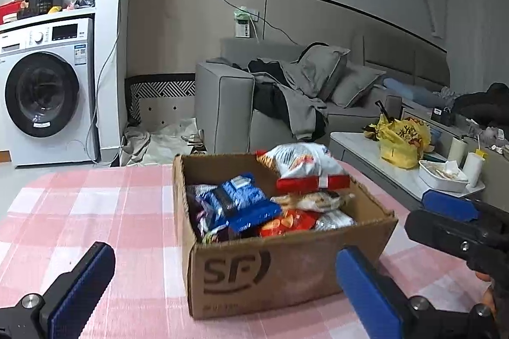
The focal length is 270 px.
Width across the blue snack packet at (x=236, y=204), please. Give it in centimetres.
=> 5.8 cm
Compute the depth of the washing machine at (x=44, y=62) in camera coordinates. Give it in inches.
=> 44.1 in
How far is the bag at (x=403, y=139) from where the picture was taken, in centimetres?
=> 82.3 cm
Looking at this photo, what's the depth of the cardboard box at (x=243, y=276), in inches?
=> 7.8 in
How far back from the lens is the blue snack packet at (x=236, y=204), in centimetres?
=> 24.2 cm
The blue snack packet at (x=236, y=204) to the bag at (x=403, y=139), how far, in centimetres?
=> 89.3 cm
